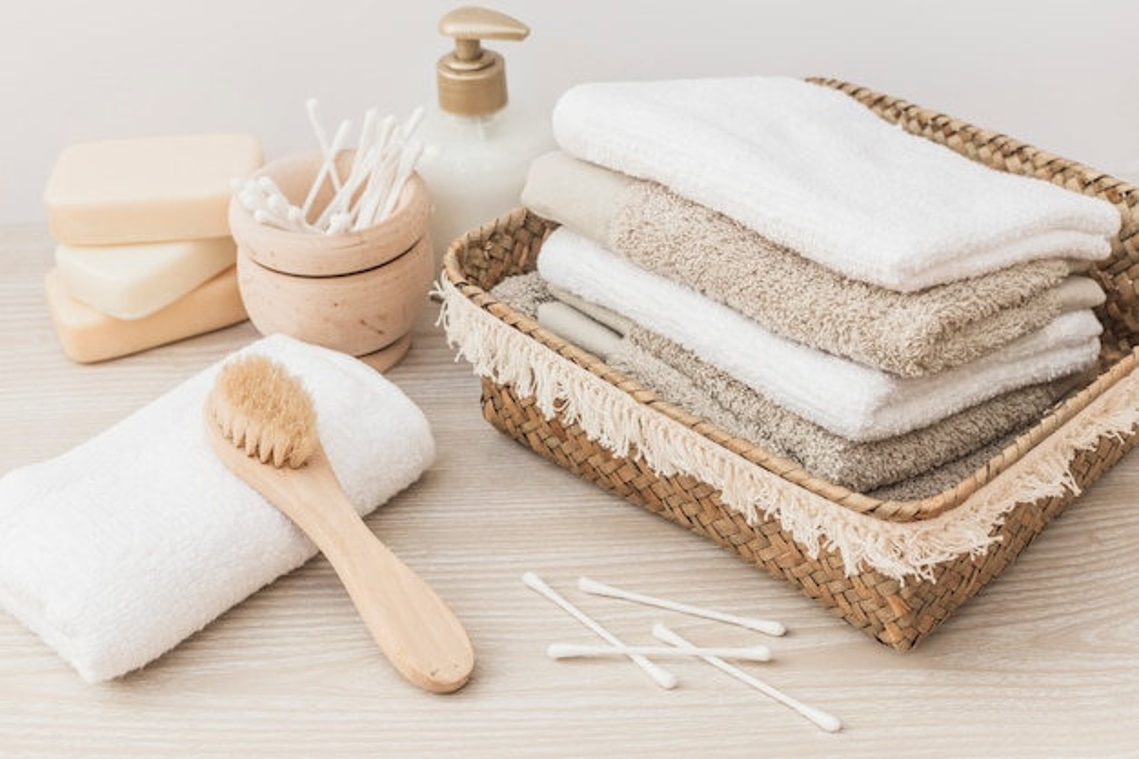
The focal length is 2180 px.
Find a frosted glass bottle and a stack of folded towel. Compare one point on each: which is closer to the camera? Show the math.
Frosted glass bottle: pixel (475, 130), depth: about 91.6 cm
Stack of folded towel: pixel (810, 270), depth: about 75.0 cm
Compare the depths: 75.0 < 91.6
Answer: stack of folded towel
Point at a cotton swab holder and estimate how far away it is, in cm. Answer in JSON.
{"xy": [332, 259], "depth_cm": 85.4}
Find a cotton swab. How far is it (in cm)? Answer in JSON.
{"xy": [655, 652], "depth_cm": 74.7}
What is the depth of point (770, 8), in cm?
96.1
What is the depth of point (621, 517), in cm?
81.4
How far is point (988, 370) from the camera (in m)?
0.770
